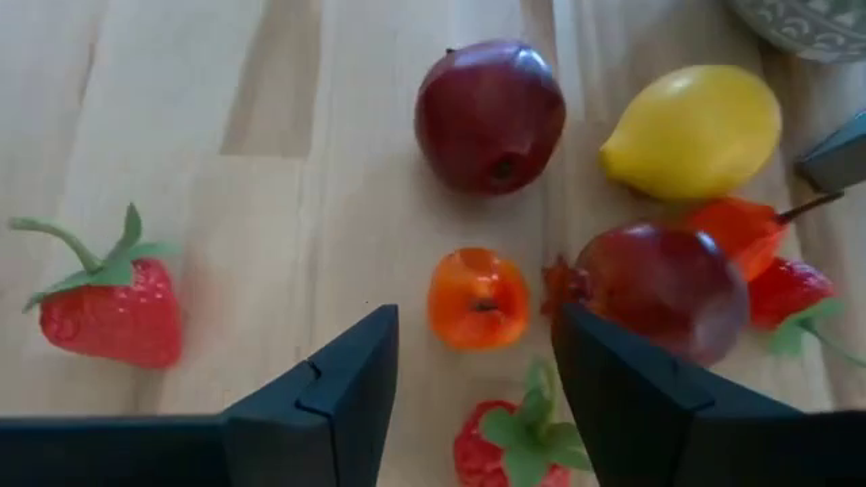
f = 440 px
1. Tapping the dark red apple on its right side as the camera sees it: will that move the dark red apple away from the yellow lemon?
Yes
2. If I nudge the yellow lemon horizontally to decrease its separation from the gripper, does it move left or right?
Left
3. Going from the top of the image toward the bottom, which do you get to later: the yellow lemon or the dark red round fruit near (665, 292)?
The dark red round fruit
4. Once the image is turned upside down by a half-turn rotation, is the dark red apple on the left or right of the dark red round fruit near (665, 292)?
Right
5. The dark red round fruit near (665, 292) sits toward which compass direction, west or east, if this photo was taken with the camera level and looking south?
West
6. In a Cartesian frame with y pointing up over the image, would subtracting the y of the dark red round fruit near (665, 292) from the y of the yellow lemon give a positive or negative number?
Positive
